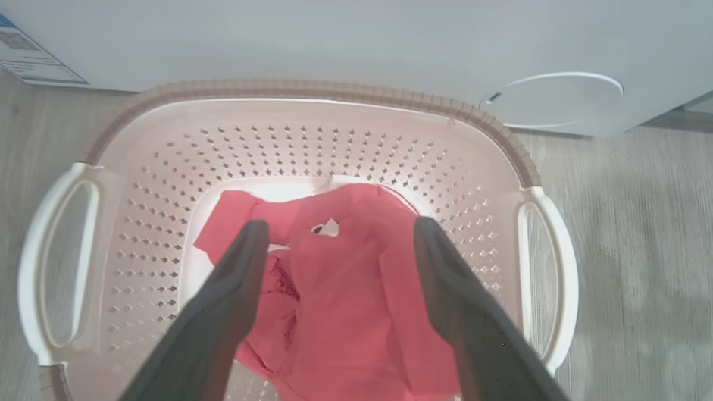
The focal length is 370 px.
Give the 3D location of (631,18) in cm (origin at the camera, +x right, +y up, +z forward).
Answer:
(16.8, 11.1, 22.3)

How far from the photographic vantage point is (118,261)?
0.930 feet

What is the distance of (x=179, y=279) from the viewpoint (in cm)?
35.2

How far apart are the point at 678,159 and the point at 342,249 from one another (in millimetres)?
459

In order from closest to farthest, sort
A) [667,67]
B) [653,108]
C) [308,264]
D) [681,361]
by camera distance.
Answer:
[308,264]
[667,67]
[653,108]
[681,361]

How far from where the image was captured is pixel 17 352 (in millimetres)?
340

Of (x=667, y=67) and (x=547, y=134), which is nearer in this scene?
(x=667, y=67)

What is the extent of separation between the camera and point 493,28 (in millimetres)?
244

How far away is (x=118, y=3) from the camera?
0.808ft

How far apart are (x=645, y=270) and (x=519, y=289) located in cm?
28.4

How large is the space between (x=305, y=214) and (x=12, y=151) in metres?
0.348

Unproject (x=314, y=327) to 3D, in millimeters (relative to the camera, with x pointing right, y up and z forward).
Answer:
(-23, -69, 200)

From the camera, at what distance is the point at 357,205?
252mm

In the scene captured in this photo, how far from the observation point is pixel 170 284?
0.342m

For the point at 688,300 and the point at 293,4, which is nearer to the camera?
the point at 293,4

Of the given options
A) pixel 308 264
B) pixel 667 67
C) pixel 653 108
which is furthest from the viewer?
pixel 653 108

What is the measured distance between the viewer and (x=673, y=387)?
1.239 ft

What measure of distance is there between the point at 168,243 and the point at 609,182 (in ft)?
1.570

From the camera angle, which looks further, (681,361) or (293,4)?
(681,361)

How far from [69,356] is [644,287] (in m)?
0.530

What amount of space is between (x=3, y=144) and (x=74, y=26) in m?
0.210

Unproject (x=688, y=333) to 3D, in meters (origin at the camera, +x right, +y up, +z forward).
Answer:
(0.366, -0.146, 0.393)

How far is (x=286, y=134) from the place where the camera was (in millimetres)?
311
